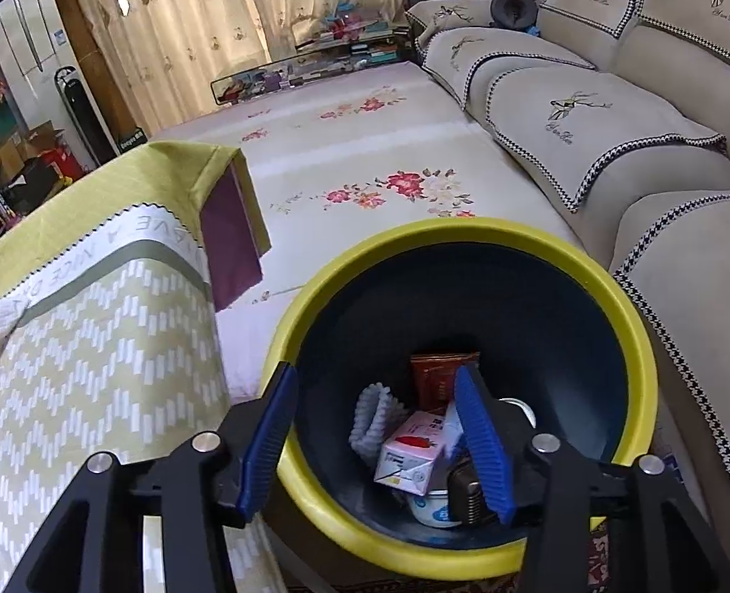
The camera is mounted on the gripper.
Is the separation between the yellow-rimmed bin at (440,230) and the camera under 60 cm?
yes

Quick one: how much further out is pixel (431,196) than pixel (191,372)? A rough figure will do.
86 cm

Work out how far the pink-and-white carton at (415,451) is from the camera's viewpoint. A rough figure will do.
29 cm

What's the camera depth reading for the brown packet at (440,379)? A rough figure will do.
37 cm

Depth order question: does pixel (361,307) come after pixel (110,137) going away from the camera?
no

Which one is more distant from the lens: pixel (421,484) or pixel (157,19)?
pixel (157,19)

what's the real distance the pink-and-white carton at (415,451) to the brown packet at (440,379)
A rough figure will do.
10 cm

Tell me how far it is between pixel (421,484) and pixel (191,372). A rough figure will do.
20 cm

